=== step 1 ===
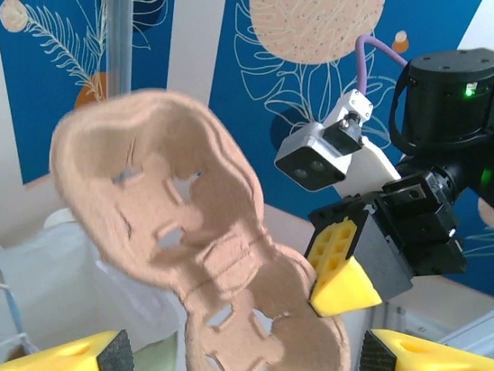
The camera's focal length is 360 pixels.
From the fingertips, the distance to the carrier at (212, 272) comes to 4 inches.
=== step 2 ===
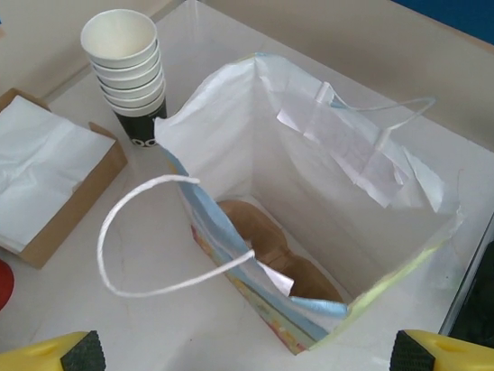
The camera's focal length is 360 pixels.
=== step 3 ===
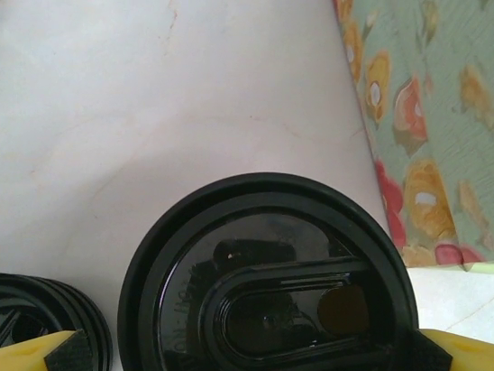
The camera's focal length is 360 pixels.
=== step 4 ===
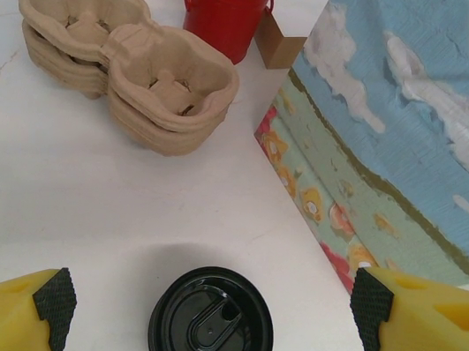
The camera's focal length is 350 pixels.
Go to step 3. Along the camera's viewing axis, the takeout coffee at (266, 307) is 4 inches out.
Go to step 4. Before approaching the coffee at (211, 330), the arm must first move 0 inches to the right and 6 inches down.
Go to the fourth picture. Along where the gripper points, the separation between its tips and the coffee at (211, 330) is 4 inches.
